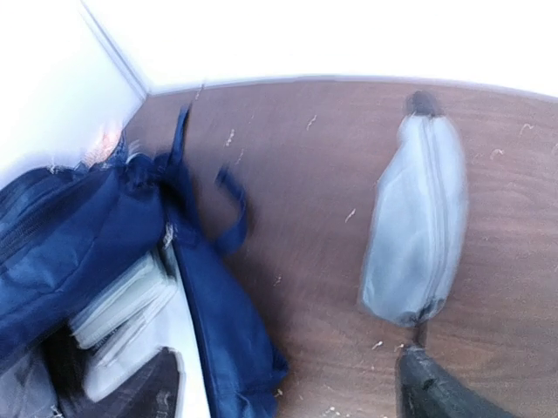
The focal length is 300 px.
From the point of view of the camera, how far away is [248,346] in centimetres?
22.9

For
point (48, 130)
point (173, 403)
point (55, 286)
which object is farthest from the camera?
point (48, 130)

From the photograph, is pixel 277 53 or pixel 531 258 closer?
pixel 531 258

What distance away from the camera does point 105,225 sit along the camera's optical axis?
20.1cm

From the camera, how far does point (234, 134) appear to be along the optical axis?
48.9cm

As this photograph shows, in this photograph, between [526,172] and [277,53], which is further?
[277,53]

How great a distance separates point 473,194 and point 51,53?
84.5 cm

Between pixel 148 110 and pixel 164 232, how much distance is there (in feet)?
1.71

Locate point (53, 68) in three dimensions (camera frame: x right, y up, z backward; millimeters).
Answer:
(-525, 318, -481)

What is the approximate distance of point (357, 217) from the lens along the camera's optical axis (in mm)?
339

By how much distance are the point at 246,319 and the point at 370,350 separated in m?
0.12

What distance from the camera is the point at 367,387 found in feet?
0.78

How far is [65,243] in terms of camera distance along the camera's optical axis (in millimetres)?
165

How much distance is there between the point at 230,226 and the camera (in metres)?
0.38

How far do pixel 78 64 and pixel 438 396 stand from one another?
32.40 inches

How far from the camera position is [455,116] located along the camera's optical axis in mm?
377

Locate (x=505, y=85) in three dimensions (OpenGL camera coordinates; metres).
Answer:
(0.395, 0.217, -0.392)

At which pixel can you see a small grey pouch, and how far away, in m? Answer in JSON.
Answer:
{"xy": [413, 235], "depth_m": 0.214}
